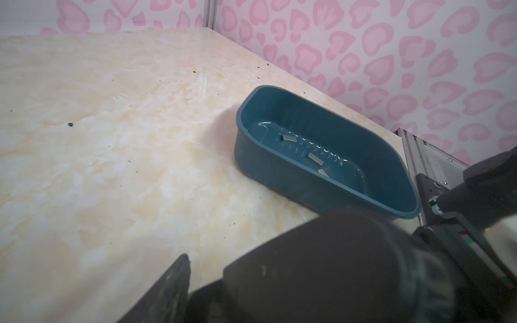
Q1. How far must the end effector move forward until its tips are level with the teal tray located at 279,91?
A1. Estimated 0.258 meters.

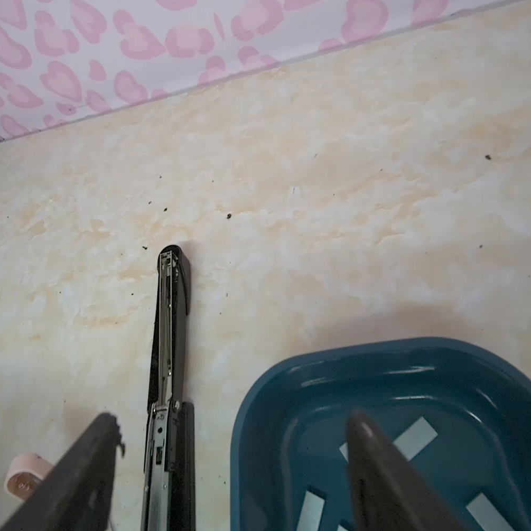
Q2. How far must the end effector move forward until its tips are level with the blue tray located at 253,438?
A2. Estimated 0.081 meters.

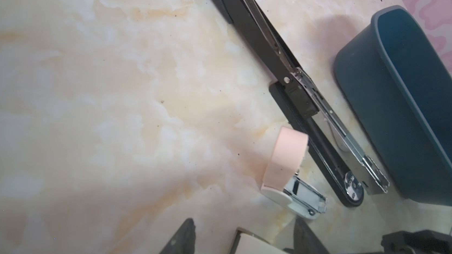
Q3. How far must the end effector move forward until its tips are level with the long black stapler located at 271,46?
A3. Estimated 0.127 meters.

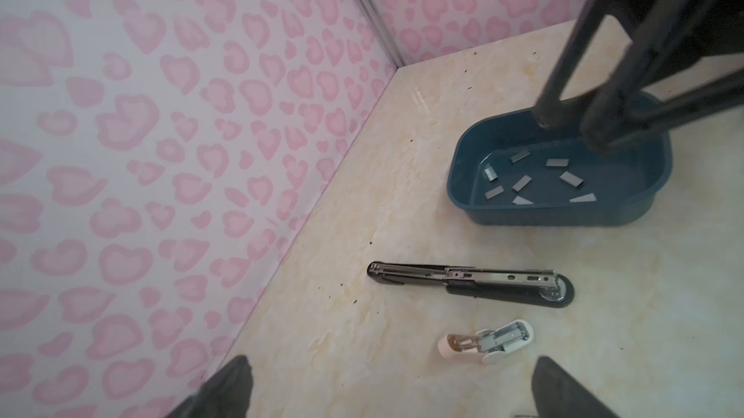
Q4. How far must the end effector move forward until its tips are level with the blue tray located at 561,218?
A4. Estimated 0.242 meters.

